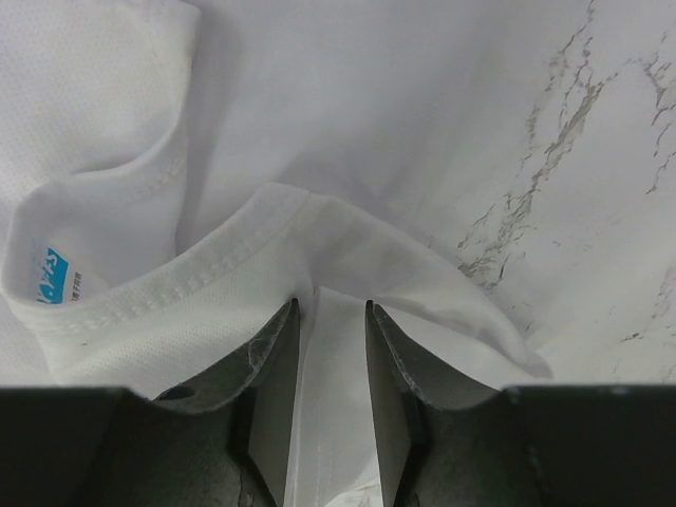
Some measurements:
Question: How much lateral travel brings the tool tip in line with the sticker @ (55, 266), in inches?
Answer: left: 3.3 inches

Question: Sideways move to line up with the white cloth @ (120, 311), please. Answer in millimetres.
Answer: left: 67 millimetres

